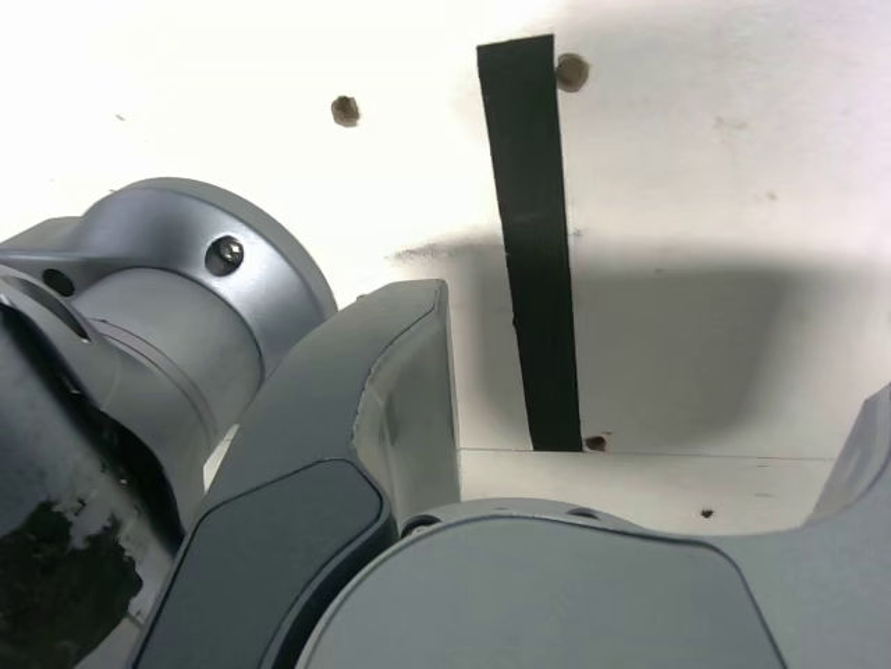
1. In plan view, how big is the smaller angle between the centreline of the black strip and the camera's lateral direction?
79°
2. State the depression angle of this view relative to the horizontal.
53°
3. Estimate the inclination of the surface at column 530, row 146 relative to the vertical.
89°
